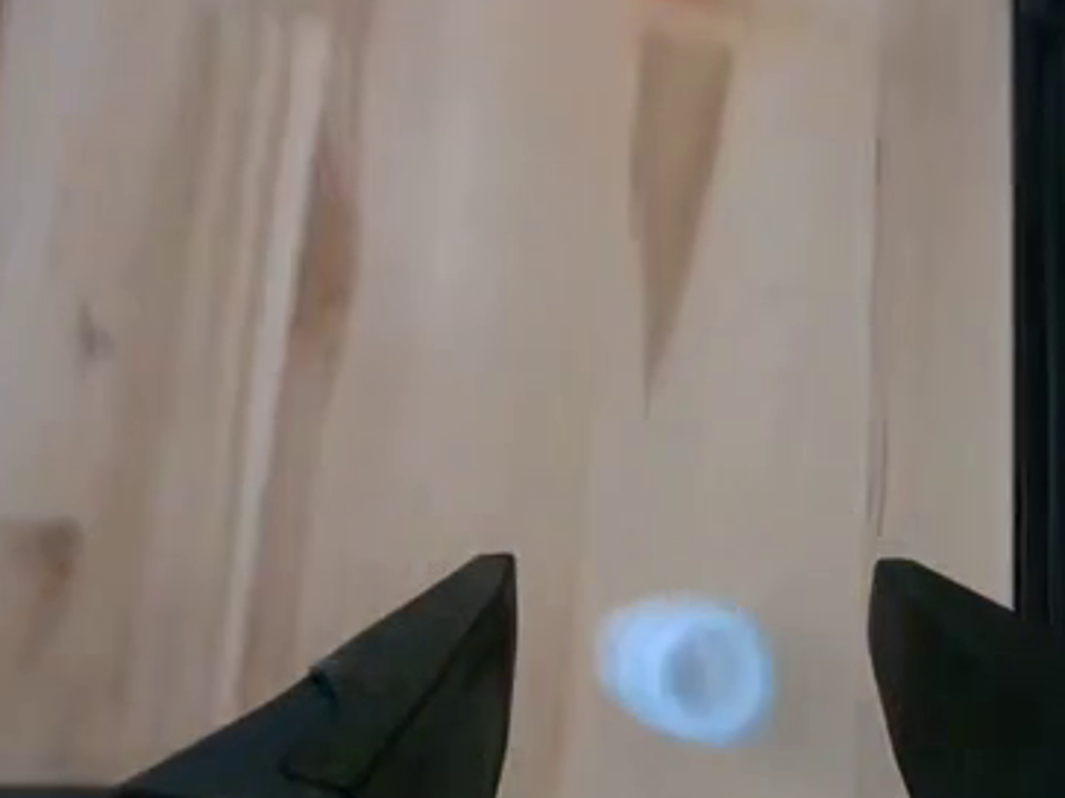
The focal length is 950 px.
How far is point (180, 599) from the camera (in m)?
0.263
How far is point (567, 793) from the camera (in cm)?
27.8
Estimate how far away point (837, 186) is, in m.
0.320
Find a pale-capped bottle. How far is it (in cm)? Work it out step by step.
Pixel: (687, 670)
Endpoints: (602, 673), (773, 673)
Size in the image = 773 - 602 = 171 px
Actual size ~ 5.3 cm
Distance = focal length * actual size / size in the image = 950 * 5.3 / 171 = 29.4 cm
